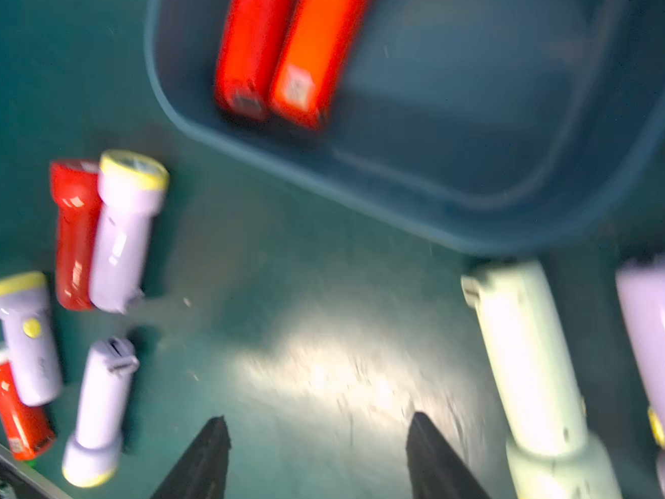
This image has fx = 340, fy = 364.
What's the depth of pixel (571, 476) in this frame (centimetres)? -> 17.1 cm.
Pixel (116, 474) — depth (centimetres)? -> 32.8 cm.
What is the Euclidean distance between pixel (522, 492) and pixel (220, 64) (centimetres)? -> 28.5 cm.
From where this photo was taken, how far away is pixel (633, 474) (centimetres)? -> 19.8 cm.
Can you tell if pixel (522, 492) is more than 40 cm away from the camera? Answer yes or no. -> No.
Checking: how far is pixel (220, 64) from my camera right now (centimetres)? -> 21.1 cm.
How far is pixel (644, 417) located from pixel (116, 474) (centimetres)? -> 43.1 cm.
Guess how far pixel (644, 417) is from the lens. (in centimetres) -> 19.5 cm.
